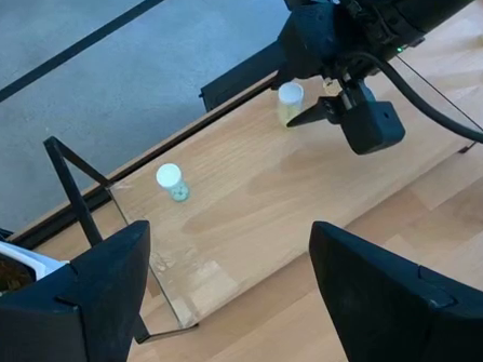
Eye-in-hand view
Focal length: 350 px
Input: how much to nudge the hand left or right for the white cap located at (169, 174)
Report lengths in millimetres. Answer in JSON. Use signs: + is left.
Output: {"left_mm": 42}
Input: how far till the fingertips are even with the white cap located at (169, 174)
Report lengths in millimetres. Answer in JSON.
Output: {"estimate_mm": 259}
